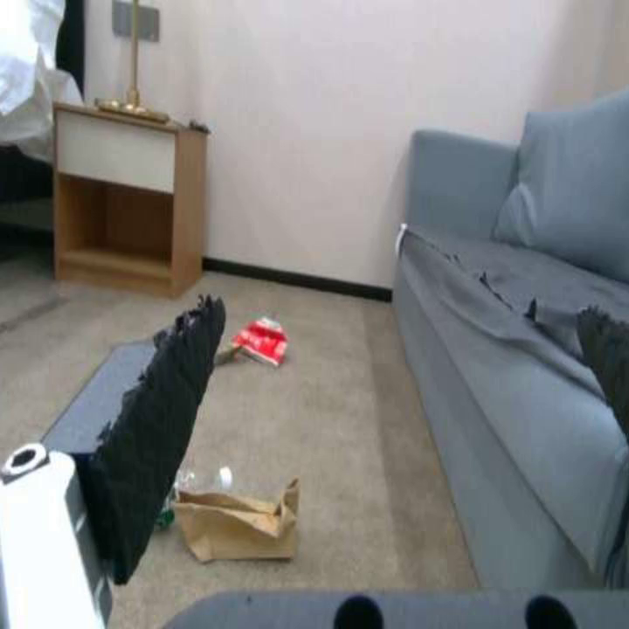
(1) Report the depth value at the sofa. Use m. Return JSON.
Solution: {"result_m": 0.54}
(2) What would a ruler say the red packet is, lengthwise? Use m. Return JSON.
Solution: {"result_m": 0.15}
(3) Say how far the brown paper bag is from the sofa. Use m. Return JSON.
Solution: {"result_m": 0.41}
